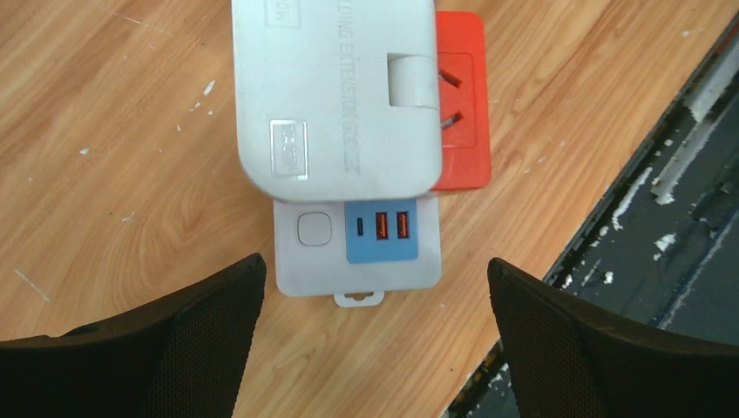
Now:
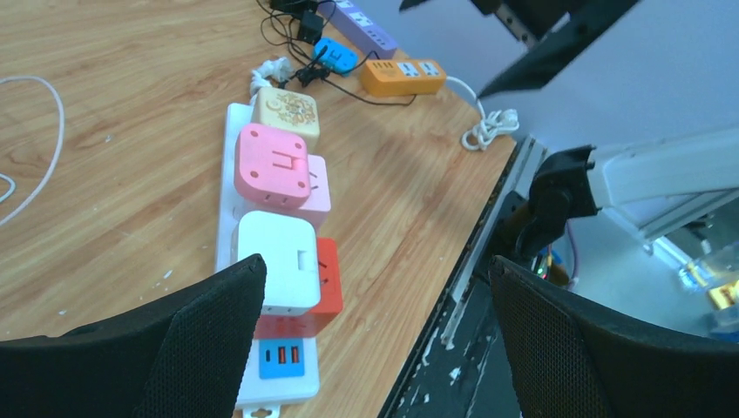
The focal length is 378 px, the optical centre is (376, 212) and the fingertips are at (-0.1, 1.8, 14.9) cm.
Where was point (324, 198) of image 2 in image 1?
out of view
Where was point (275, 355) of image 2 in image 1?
[372, 226]
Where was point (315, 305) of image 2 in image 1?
[431, 184]
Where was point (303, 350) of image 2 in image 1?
[416, 219]
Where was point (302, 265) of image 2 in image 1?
[400, 93]
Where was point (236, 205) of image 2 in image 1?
out of view
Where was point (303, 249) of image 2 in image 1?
[402, 52]
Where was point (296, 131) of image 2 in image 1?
out of view
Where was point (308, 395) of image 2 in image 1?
[419, 287]
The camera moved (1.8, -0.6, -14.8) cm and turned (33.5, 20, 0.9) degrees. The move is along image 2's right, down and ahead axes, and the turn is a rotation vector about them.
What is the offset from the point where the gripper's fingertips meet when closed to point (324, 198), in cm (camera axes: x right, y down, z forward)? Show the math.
Same point in image 1: out of view, so can't triangulate
Depth by eye ≈ 31.0 cm
Right of the camera = (x - centre x) * depth / focal length = (324 - 376) * 31.0 / 378 = -4.3 cm
Down from the camera = (y - centre y) * depth / focal length = (198 - 212) * 31.0 / 378 = -1.1 cm
Offset = (right, down, depth) - fingertips = (-4.3, -1.1, 31.0) - (-0.1, 1.8, 14.9) = (-4.2, -2.9, 16.1) cm
Is that point where the fingertips would close? no
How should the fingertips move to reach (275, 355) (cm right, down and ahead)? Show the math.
Same point in image 1: (372, 226)
Lens distortion: small
With the camera's turn undone = (372, 226) rotated by (-33.5, -20, -0.9) degrees = (213, 500)
Shift in y = 500 - 355 = 145 px
Pixels from centre = 500 - 212 = 288 px
Depth = (focal length * move down - pixels from centre * move ahead) / shift = (378 * (-0.6) - 288 * (-14.8)) / 145 = (-226.8 - (-4262.4)) / 145 = 4035.6 / 145 = 27.8 cm
Right of the camera = (x - centre x) * depth / focal length = (275 - 376) * 27.8 / 378 = -7.4 cm
Down from the camera = (y - centre y) * depth / focal length = (355 - 212) * 27.8 / 378 = 10.5 cm
Offset = (right, down, depth) - fingertips = (-7.4, 10.5, 27.8) - (-0.1, 1.8, 14.9) = (-7.3, 8.7, 12.9) cm
Is that point where the fingertips would close? no
